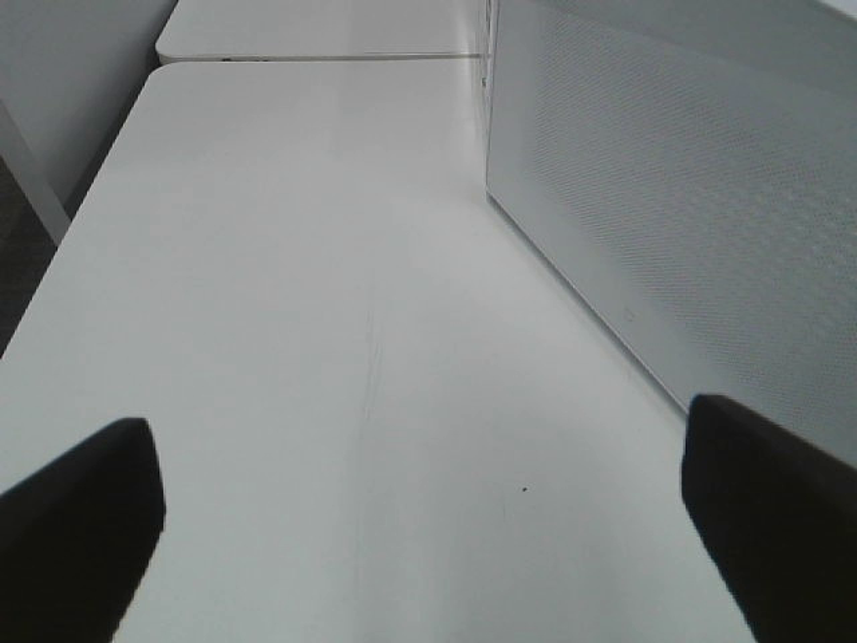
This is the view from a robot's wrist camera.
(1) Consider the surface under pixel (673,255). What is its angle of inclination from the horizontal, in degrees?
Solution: 90
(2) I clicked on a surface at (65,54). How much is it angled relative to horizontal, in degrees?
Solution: 89
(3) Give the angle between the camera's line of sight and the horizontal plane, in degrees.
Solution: 51
